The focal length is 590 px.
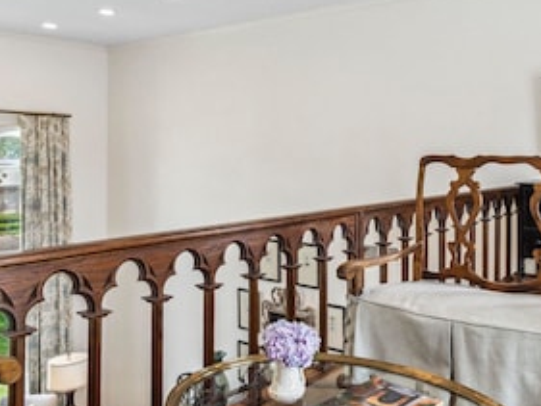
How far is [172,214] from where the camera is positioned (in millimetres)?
7848

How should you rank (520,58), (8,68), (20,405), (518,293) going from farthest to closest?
(8,68) → (520,58) → (518,293) → (20,405)

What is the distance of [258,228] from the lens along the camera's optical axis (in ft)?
7.14

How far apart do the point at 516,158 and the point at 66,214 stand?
673cm

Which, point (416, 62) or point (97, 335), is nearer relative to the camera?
point (97, 335)

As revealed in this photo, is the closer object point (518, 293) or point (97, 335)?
point (97, 335)

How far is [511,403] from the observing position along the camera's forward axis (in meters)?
1.83

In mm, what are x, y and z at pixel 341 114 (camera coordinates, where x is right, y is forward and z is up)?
(754, 5997, 919)

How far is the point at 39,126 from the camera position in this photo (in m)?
7.72

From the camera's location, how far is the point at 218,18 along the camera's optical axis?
6.68 metres

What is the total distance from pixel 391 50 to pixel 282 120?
1570 mm

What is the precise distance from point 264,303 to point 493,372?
4784 mm

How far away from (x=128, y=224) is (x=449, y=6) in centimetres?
523

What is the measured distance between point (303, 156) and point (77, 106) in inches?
137

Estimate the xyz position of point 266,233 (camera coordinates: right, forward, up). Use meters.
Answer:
(0.00, 2.21, -0.11)

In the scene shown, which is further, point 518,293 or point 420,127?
point 420,127

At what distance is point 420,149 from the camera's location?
538cm

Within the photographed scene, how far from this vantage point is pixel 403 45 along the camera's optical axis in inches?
214

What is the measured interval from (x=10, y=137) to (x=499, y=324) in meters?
6.96

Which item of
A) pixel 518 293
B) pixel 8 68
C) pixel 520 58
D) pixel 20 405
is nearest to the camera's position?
pixel 20 405

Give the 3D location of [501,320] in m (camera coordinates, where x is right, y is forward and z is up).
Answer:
(0.77, 1.90, -0.39)

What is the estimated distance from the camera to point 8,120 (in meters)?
7.46

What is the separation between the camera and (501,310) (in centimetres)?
197
